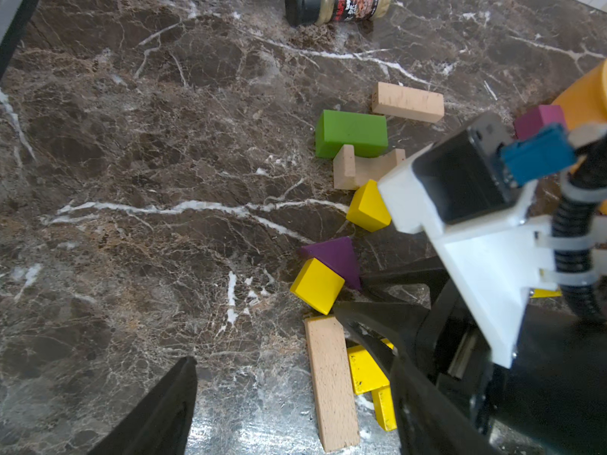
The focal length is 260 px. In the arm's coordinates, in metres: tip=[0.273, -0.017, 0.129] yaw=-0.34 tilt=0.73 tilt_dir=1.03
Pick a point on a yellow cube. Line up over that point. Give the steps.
Yellow cube: at (317, 285)
Going straight down, the gripper lands at: (268, 327)
Error right in the picture ≈ 0.035 m
Error up in the picture ≈ 0.032 m
Picture right, in the arm's axes = (cos(yaw), sin(yaw)) = (cos(-0.34), sin(-0.34)) = (0.943, -0.333)
Picture up, in the arm's axes = (-sin(yaw), cos(yaw)) = (0.333, 0.943)
Move = error right × picture right + error up × picture up = 0.035 × (0.943, -0.333) + 0.032 × (0.333, 0.943) = (0.044, 0.019) m
New position = tip + move = (0.273, -0.017) + (0.044, 0.019) = (0.317, 0.002) m
Length of the move = √(0.044² + 0.019²) = 0.048 m
Lined up to begin with (within 0.02 m)? 0.048 ≥ 0.02, so no
